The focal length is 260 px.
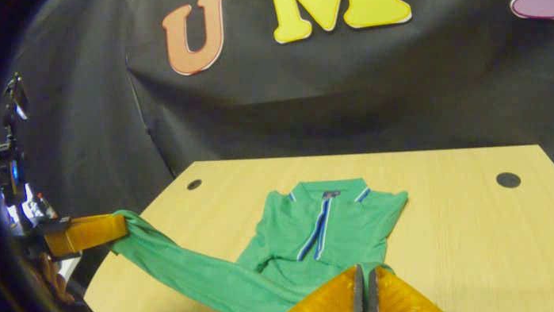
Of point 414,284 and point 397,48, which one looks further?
point 397,48

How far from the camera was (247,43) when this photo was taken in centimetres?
64.2

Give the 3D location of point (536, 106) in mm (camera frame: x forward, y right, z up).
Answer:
(330, 558, 139)

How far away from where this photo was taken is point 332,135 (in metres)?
0.674

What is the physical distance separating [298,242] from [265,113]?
44.8 cm

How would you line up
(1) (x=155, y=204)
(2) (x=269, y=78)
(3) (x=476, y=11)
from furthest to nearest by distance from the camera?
(1) (x=155, y=204) > (2) (x=269, y=78) > (3) (x=476, y=11)

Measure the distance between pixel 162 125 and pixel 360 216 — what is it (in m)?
0.925

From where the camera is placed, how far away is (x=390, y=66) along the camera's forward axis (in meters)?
0.485

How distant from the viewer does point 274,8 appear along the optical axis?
0.553 m

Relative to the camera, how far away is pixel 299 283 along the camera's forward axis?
0.348 m

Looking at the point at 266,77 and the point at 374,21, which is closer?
the point at 374,21

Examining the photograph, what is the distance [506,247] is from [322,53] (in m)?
0.588

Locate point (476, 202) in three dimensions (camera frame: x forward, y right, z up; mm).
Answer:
(340, 346, -96)

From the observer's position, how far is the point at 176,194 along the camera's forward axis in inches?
29.55

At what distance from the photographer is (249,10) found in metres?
0.591

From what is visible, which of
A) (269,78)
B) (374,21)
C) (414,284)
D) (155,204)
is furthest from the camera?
(155,204)

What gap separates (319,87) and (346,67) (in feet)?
0.309

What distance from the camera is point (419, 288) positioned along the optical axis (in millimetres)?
263

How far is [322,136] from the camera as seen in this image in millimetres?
691

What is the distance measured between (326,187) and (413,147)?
261 mm

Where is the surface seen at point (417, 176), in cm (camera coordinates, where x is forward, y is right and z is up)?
(46.4, 28.7, -4.9)

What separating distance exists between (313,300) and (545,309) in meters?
0.342

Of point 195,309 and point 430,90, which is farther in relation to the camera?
point 430,90
